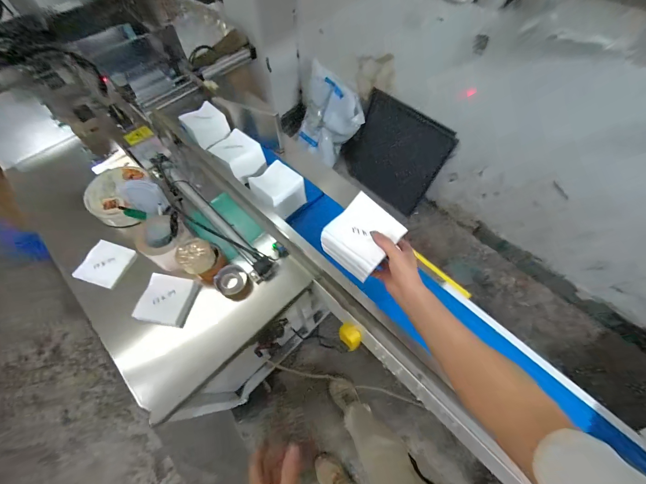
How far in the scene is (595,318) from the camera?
1353 millimetres

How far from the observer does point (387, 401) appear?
1.210m

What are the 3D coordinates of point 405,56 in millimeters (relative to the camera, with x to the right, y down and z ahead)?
(387, -874, 1281)

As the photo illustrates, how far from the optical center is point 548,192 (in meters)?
1.216

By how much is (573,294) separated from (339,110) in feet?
5.249

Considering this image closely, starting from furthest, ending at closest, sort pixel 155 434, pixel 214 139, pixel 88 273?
1. pixel 155 434
2. pixel 214 139
3. pixel 88 273

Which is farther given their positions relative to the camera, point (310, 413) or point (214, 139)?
point (310, 413)

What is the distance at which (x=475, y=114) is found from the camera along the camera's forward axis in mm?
1231

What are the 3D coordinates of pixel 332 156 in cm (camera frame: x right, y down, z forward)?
(6.1, -55.2, 176.3)

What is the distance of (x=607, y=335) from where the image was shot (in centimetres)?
132.1

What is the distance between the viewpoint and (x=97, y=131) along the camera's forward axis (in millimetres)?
889

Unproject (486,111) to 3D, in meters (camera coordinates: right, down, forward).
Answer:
(0.712, -0.570, 1.187)

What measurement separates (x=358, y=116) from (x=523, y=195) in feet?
3.032

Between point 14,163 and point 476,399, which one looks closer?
point 476,399

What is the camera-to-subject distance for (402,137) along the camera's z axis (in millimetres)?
1532

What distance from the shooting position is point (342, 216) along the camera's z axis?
0.516 meters

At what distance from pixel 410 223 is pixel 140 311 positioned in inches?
60.07

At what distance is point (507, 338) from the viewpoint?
0.680m

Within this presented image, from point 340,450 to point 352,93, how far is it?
5.628 feet

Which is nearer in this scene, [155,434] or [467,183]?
[155,434]

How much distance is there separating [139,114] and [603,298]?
7.075ft

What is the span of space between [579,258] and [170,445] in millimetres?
2021

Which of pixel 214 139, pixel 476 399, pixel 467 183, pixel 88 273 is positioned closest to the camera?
pixel 476 399
